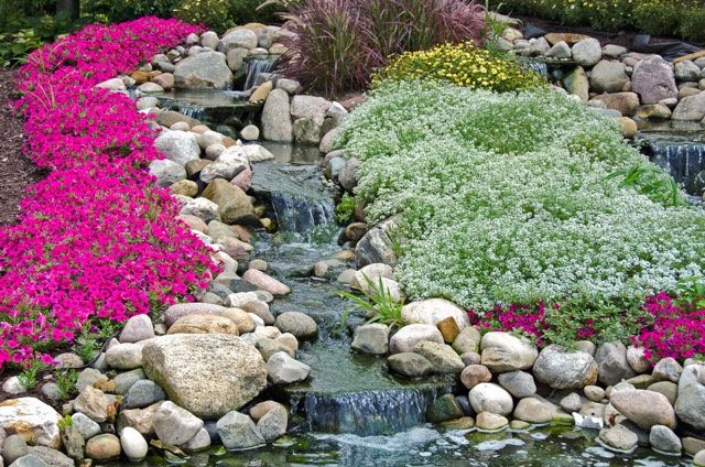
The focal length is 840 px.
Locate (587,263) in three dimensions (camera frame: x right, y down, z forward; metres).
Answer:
(1.95, 0.25, 6.96)

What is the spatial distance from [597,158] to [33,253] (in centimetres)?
594

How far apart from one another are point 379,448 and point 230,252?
3.23 metres

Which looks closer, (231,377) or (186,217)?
(231,377)

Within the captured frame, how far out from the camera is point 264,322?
6977 mm

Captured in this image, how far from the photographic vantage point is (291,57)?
1280cm

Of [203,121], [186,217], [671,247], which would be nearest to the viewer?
[671,247]

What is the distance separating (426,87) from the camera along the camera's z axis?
36.4 feet

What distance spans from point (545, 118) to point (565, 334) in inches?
172

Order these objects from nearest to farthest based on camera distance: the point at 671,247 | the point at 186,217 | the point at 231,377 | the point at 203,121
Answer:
the point at 231,377, the point at 671,247, the point at 186,217, the point at 203,121

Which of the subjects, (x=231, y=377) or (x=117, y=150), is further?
(x=117, y=150)

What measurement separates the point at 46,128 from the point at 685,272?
24.1ft

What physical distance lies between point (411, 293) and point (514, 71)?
548 cm

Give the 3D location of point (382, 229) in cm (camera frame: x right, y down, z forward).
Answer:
(29, -4, 816)

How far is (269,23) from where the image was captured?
52.1 ft

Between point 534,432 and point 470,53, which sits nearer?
point 534,432

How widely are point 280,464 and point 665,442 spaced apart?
8.58 feet

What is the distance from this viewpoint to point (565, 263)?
7043mm

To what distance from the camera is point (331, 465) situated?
5.45 metres

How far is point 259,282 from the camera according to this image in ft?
25.1

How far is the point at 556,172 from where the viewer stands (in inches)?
337

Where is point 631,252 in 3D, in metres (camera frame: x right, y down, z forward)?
(2.34, 0.16, 7.04)

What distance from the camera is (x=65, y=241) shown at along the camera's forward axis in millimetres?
7223
